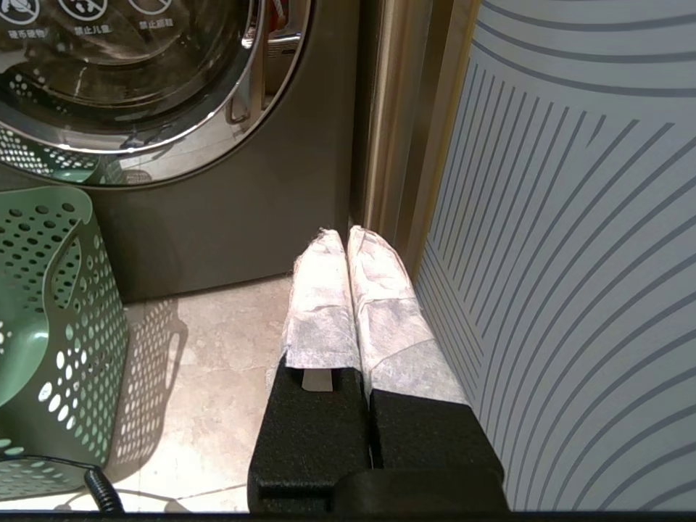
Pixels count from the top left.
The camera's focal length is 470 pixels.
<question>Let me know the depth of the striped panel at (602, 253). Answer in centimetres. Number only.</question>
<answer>23.2</answer>
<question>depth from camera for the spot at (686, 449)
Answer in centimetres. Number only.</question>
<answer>20.4</answer>
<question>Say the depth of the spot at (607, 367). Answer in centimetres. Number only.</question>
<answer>24.0</answer>
